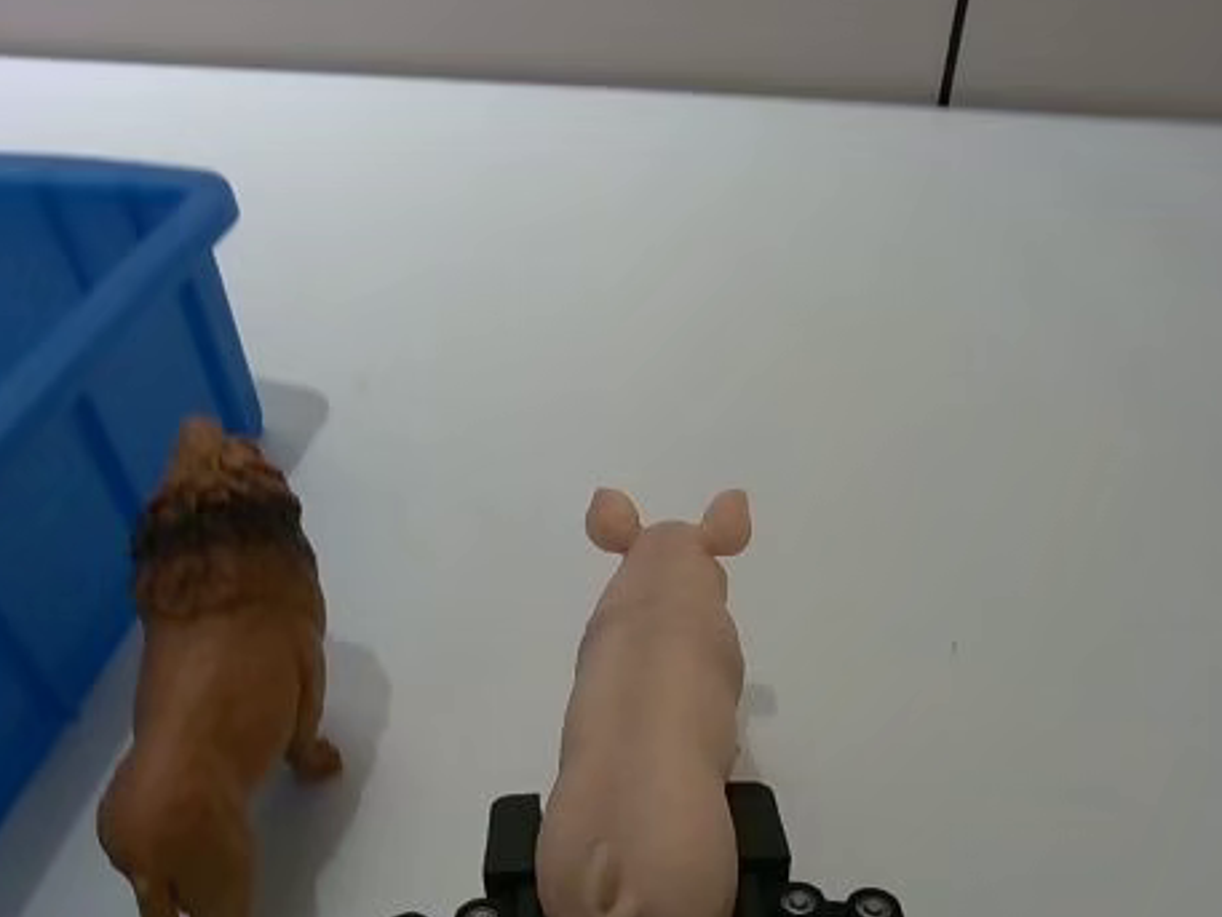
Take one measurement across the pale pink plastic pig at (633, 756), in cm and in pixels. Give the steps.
Actual size ≈ 2.7 cm
Endpoints: (559, 754), (735, 761)
Size in pixels = √((735 − 559)² + (761 − 754)²) = 176 px
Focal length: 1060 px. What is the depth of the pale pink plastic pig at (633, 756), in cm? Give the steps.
Depth = focal length × actual size / size in pixels = 1060 × 2.7 / 176 = 16.3 cm
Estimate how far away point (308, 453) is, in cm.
29.9
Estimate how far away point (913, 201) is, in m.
0.381
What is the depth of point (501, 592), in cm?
26.0
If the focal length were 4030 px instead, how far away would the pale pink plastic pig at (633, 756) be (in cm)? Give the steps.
Depth = focal length × actual size / size in pixels = 4030 × 2.7 / 176 = 61.8 cm
